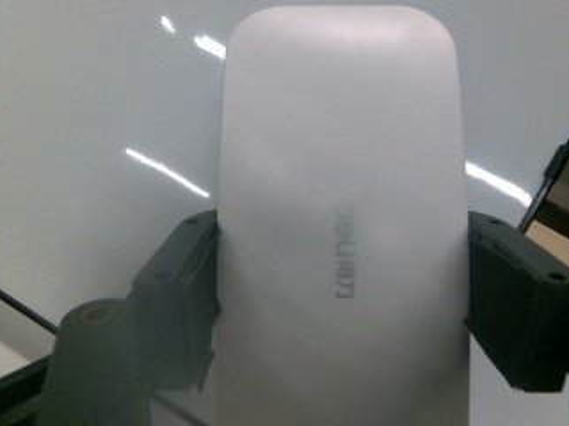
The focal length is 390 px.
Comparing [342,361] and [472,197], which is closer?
[342,361]

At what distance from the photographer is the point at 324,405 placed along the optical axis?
87mm

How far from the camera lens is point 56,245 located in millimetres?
149

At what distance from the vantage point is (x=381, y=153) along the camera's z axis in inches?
3.57

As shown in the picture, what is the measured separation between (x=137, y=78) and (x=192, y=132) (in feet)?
0.099

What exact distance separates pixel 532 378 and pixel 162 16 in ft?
0.526

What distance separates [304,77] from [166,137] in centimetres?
7.0

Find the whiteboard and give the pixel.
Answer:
[61,107]

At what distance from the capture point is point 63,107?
0.151m

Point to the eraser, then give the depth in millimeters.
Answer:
(340, 178), 90 millimeters

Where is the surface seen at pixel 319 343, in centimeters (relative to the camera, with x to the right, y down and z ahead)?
(0.8, 3.0, 8.8)

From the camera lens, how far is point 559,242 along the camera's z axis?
396mm

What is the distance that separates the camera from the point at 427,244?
8.8cm

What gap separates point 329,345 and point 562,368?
0.045m

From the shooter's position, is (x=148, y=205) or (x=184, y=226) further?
(x=148, y=205)

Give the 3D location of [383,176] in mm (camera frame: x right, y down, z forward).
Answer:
(23, -9, 90)

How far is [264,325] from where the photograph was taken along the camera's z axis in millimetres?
89

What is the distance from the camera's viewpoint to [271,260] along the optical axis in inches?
3.53

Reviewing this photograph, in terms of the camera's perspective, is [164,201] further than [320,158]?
Yes
